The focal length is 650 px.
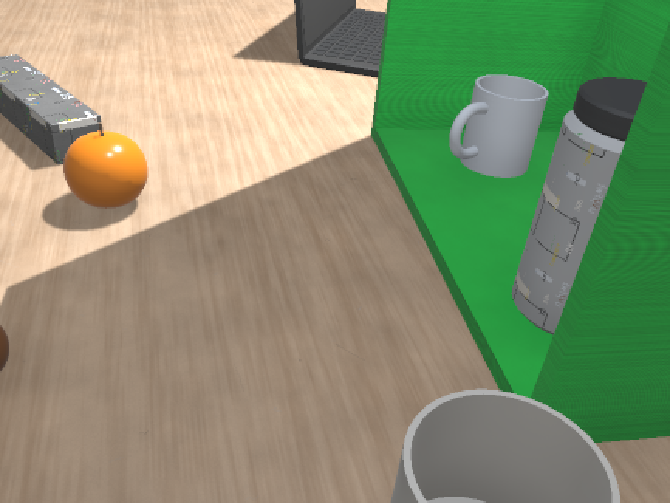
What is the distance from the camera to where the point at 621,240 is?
28.1 cm

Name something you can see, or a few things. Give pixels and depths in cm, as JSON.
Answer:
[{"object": "box", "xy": [34, 104], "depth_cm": 59.5}]

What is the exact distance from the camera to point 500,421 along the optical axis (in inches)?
11.35

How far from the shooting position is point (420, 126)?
2.256ft

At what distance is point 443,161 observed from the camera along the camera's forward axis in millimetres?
627

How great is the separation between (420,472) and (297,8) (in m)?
0.683

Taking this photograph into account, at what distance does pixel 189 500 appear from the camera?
0.310 metres

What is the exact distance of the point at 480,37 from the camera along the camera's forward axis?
2.117 ft

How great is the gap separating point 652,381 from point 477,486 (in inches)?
4.39

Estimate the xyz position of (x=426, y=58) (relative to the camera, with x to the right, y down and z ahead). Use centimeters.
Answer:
(9.1, -19.1, 64.8)

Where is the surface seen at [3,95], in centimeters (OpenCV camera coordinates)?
(-32.1, -15.1, 63.4)

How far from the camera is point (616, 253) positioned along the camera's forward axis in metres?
0.284

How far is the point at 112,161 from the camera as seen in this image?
49.3cm
